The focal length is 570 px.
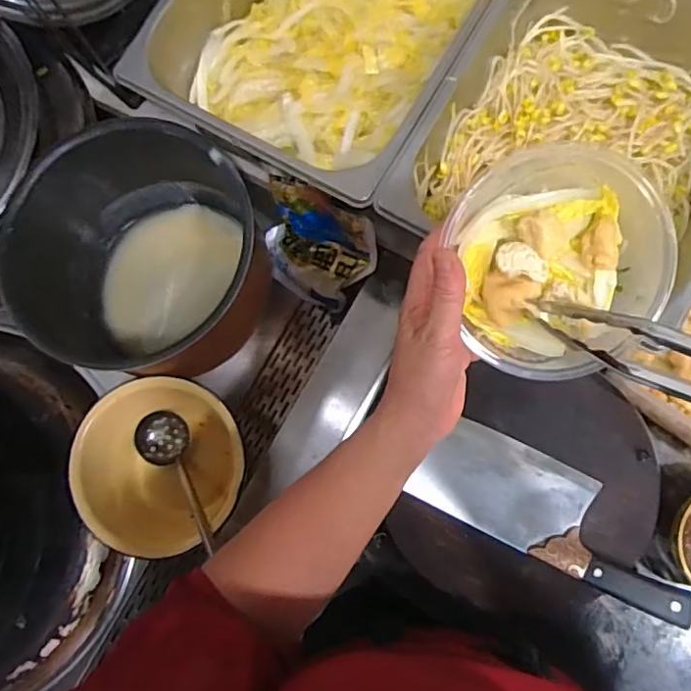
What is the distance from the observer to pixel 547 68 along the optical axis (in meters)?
0.573

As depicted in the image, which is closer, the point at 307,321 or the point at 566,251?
the point at 566,251

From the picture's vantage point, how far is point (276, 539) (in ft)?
1.206

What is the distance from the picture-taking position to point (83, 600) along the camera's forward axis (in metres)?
0.585

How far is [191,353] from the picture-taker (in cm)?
57.9

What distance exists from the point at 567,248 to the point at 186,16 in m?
0.433

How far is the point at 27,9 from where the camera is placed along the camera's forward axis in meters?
0.616

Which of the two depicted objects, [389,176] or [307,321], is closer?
[389,176]

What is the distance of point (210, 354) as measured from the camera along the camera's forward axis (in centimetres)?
59.7

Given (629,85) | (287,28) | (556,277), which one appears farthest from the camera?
(287,28)

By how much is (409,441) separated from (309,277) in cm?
29.7

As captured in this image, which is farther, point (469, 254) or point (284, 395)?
point (284, 395)

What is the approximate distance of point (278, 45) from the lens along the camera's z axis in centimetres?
61.9

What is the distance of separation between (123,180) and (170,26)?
158mm

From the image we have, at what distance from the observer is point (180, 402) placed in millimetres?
613

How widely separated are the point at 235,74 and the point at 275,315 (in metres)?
0.251

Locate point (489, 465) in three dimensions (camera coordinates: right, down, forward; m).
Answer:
(0.129, 0.108, 0.495)

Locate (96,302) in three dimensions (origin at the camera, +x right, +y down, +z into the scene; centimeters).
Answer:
(-27.6, -4.5, 65.7)

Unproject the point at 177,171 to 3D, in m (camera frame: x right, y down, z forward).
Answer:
(-0.187, -0.193, 0.671)

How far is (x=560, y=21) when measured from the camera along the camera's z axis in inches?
23.38

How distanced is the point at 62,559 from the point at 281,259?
0.385m

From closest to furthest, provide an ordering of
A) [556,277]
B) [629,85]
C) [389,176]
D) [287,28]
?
1. [556,277]
2. [389,176]
3. [629,85]
4. [287,28]

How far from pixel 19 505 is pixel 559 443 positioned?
521 millimetres
